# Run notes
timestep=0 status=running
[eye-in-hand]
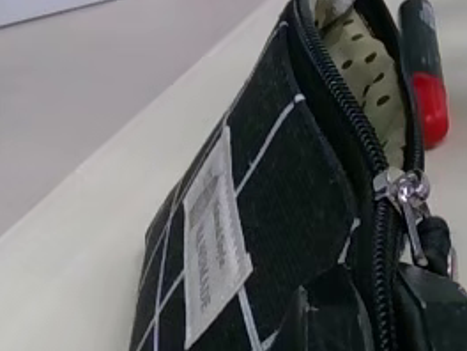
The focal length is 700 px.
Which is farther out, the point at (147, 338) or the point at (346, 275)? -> Seen from the camera, of the point at (147, 338) and the point at (346, 275) the further one is the point at (147, 338).
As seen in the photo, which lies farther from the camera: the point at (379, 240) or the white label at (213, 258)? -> Between the point at (379, 240) and the white label at (213, 258), the object deeper in the scene is the white label at (213, 258).
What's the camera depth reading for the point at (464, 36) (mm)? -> The distance between the lens and the point at (464, 36) is 339mm.
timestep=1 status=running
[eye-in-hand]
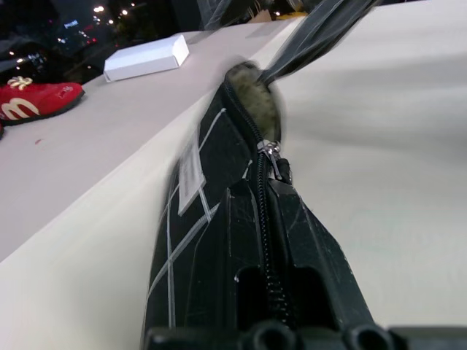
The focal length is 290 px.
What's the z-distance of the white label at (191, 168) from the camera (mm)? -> The white label at (191, 168) lies at roughly 157mm from the camera.
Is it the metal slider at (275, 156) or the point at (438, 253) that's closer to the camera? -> Out of the metal slider at (275, 156) and the point at (438, 253), closest to the camera is the metal slider at (275, 156).
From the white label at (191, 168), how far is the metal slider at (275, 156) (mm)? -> Straight-line distance, the white label at (191, 168) to the metal slider at (275, 156): 64mm.
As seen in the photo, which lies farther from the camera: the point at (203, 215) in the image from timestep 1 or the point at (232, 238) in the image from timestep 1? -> From the camera's viewpoint, the farther of the point at (203, 215) in the image from timestep 1 and the point at (232, 238) in the image from timestep 1 is the point at (203, 215) in the image from timestep 1.
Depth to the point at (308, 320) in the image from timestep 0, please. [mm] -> From where the picture was taken, the point at (308, 320) in the image from timestep 0 is about 75mm away.
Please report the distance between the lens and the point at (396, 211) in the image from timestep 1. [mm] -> Looking through the camera, the point at (396, 211) in the image from timestep 1 is about 180mm away.
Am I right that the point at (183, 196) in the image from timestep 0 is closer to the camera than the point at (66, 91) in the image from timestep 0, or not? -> Yes.
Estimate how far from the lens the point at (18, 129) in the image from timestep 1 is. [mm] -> Looking through the camera, the point at (18, 129) in the image from timestep 1 is about 511mm away.
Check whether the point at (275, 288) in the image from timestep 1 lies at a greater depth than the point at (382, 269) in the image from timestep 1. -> No.
